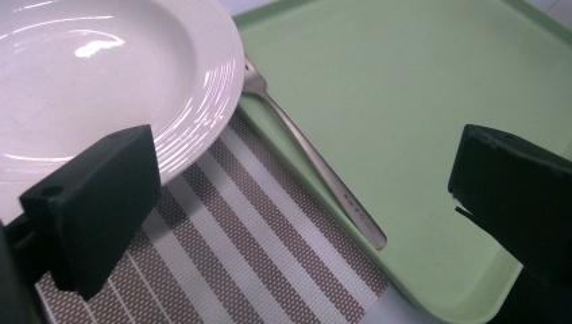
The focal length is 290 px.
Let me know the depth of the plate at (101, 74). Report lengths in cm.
Approximately 19.7 cm
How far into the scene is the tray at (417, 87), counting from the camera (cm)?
Approximately 25.6 cm
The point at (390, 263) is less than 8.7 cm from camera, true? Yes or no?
No
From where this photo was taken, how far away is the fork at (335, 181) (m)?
Approximately 0.192 m
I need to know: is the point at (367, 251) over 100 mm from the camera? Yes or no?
Yes
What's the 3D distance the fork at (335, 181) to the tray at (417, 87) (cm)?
Approximately 13.1 cm
